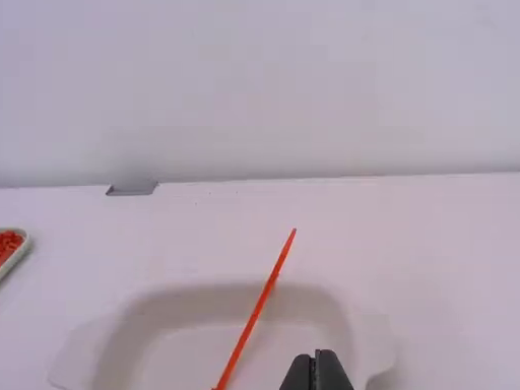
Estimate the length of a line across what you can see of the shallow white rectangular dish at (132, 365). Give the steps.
Real span ~ 23.4 cm
Opposite edges: (49, 378), (394, 359)
Apparent span = sqrt((394 - 49)**2 + (378 - 359)**2) = 346 px
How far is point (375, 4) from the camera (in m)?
0.47
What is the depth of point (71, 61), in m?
0.49
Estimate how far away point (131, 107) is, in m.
0.53
